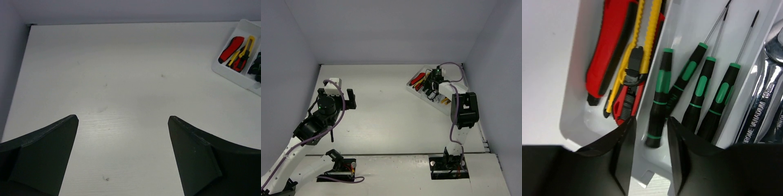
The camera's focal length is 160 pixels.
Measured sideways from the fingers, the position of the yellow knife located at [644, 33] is 0.7 cm left.
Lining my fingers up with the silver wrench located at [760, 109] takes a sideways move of 10.0 cm right.
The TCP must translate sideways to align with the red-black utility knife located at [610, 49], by 4.8 cm left.
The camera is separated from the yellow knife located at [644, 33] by 16.5 cm.
